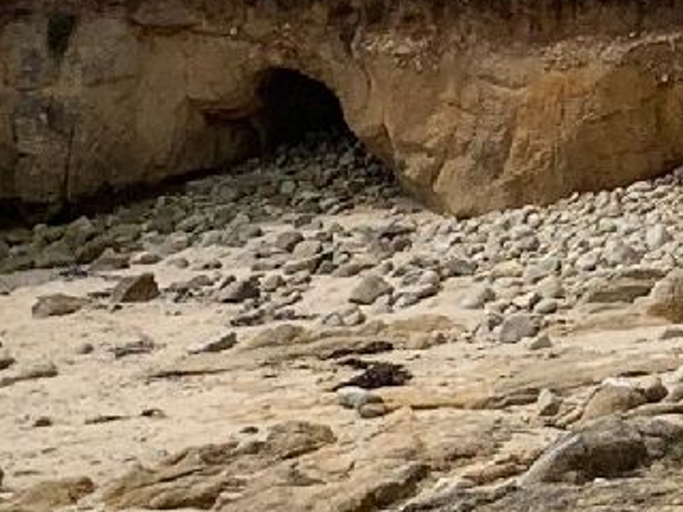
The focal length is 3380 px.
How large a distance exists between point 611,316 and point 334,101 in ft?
26.5

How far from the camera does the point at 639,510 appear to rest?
44.5 ft

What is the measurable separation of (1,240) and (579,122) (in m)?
5.09

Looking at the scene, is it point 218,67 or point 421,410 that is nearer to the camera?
point 421,410

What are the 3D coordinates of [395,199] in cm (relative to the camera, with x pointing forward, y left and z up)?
(2465, -40, 41)

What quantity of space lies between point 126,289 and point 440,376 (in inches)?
192

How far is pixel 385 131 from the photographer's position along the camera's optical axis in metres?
24.9

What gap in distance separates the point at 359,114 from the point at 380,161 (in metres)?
0.52

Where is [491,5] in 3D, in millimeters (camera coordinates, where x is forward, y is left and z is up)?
(24203, -1080, 1797)

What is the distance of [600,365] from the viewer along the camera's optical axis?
17.8m

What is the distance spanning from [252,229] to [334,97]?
2.96m

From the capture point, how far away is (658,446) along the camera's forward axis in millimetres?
14747

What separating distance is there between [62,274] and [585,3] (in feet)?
13.9

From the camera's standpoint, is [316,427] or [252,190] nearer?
[316,427]

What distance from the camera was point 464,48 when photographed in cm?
2430

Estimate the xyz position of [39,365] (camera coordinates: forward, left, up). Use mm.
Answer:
(20959, 1844, -673)

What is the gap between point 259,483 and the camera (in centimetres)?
1632

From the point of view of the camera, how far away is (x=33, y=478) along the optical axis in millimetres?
17850

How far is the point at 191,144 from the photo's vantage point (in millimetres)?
26271

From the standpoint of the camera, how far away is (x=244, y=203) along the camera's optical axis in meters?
25.2

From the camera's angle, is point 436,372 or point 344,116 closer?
point 436,372
